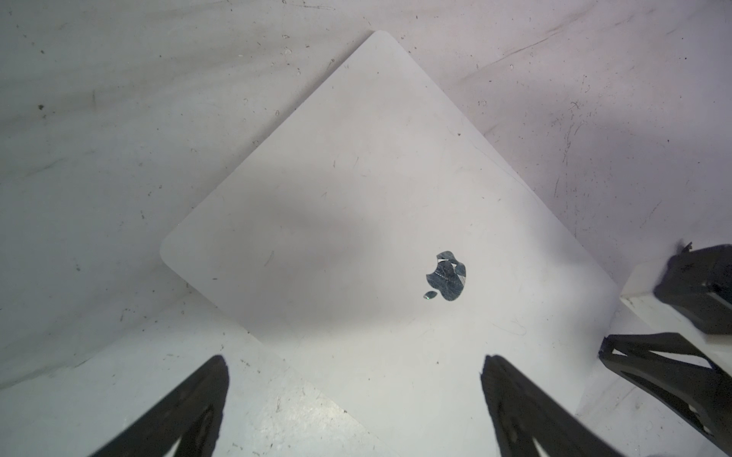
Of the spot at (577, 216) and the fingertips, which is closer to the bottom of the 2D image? The fingertips.
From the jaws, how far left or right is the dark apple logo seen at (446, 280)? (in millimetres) Right 62 millimetres.
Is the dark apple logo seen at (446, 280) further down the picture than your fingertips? No.
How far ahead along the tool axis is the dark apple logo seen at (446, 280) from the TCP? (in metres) 0.086 metres.
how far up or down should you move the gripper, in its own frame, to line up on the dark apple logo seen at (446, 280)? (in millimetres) Down 28 millimetres.
